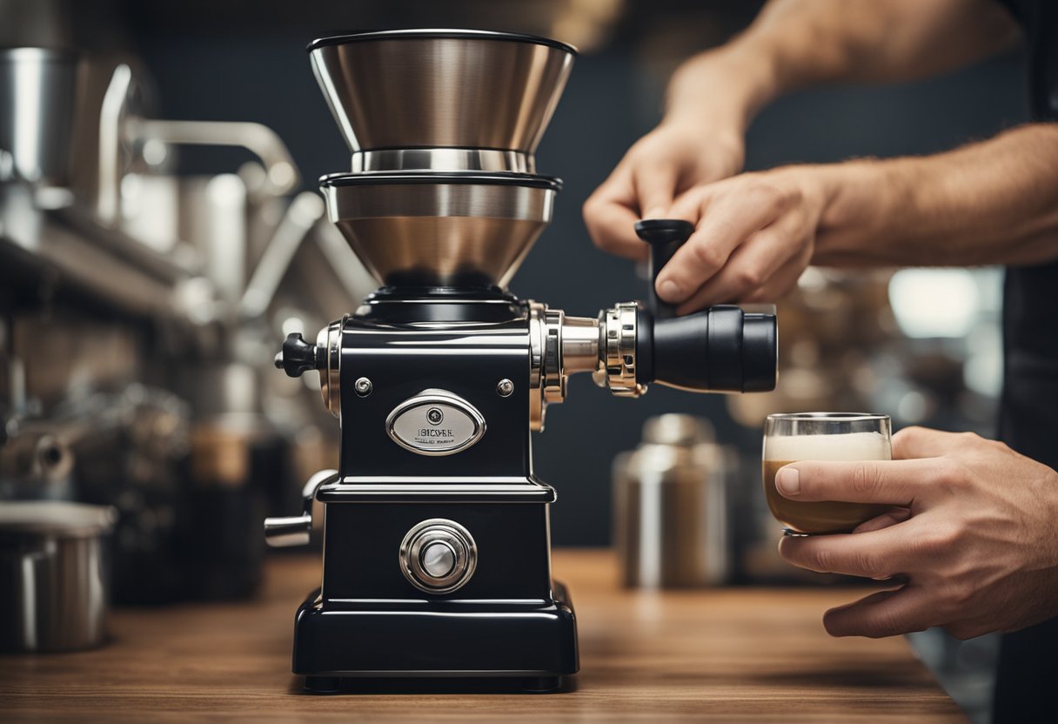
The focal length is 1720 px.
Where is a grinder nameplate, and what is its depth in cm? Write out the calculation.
Pixel: (435, 424)
Edges: (386, 424), (484, 424)
Size in the image = 484 − 386 = 98 px
Actual size ≈ 6.3 cm
Depth = focal length × actual size / size in the image = 1720 × 6.3 / 98 = 110.6 cm
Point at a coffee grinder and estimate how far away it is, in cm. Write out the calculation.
Pixel: (461, 368)
Edges: (445, 675), (478, 35)
Size in the image = √((478 − 445)² + (675 − 35)²) = 641 px
Actual size ≈ 42.0 cm
Depth = focal length × actual size / size in the image = 1720 × 42.0 / 641 = 112.7 cm
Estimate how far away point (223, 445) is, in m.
1.61
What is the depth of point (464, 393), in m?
1.12
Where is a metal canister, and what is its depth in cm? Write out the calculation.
Pixel: (672, 506)
Edges: (669, 586), (675, 415)
Size in the image = √((675 − 669)² + (586 − 415)²) = 171 px
Actual size ≈ 16.3 cm
Depth = focal length × actual size / size in the image = 1720 × 16.3 / 171 = 164.0 cm
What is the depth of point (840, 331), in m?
2.23
